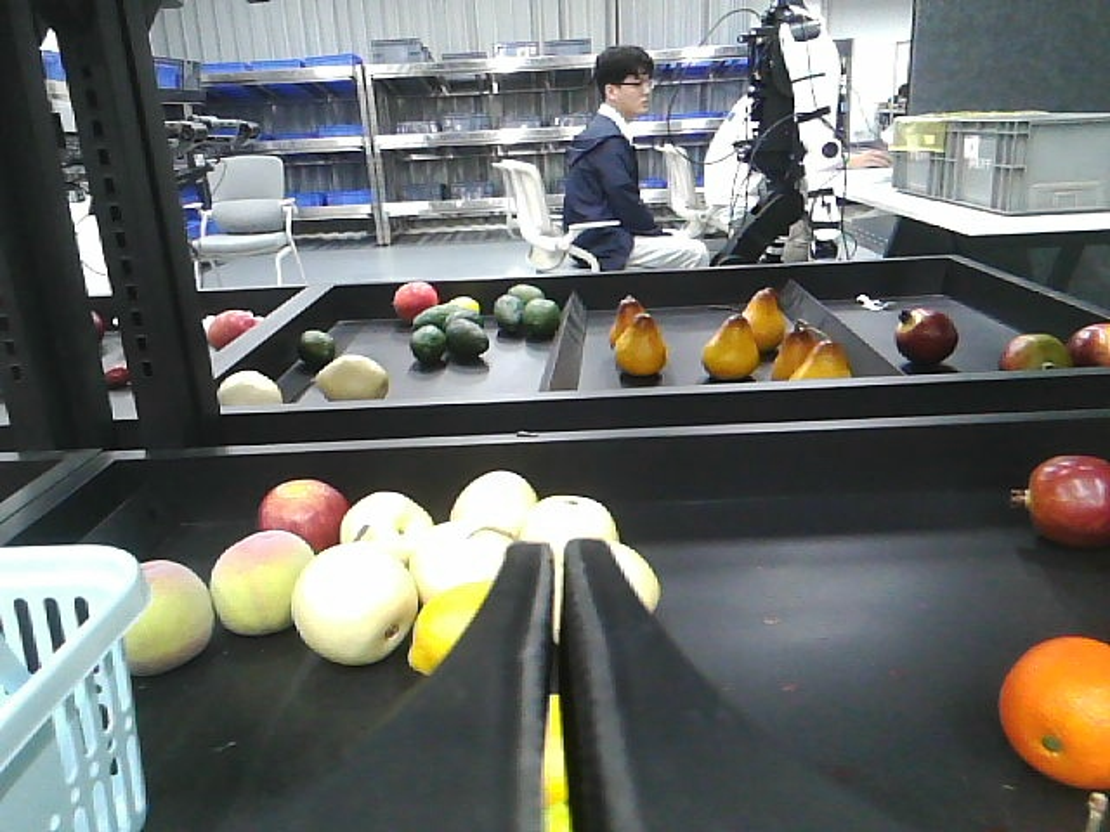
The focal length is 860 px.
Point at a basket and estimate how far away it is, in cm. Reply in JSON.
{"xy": [71, 767], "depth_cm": 39.6}
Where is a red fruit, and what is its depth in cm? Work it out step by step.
Location: (1065, 498)
Opposite edges: (1060, 456), (1060, 543)
Span in the image = 543 - 456 = 87 px
Actual span ~ 7.1 cm
Distance = focal length * actual span / span in the image = 860 * 7.1 / 87 = 70.2 cm
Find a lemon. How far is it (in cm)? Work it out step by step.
Location: (448, 614)
Opposite edges: (411, 667), (466, 585)
Span in the image = sqrt((466 - 411)**2 + (667 - 585)**2) = 99 px
Actual span ~ 6.3 cm
Distance = focal length * actual span / span in the image = 860 * 6.3 / 99 = 54.7 cm
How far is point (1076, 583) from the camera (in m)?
0.67
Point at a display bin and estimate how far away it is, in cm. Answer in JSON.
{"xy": [514, 371], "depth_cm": 126.8}
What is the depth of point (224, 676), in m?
0.61
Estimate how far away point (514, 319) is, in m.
1.47
